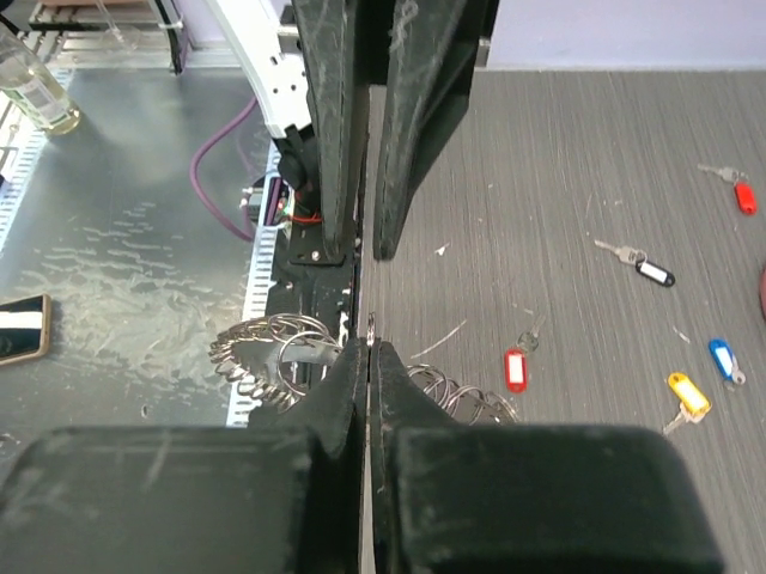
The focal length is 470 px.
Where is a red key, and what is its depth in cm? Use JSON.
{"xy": [746, 196], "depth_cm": 60.2}
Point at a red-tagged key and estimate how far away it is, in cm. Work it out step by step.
Pixel: (515, 355)
Edge pixels: (516, 348), (516, 392)
Size in pixels = 392 − 348 = 44 px
Real size ≈ 4.9 cm
Depth = focal length × real size ÷ size in pixels = 470 × 4.9 ÷ 44 = 52.3 cm
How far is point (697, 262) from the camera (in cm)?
57.2
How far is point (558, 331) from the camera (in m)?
0.541
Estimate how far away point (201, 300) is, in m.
0.571
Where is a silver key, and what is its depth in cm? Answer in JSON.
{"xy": [628, 256], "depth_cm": 57.8}
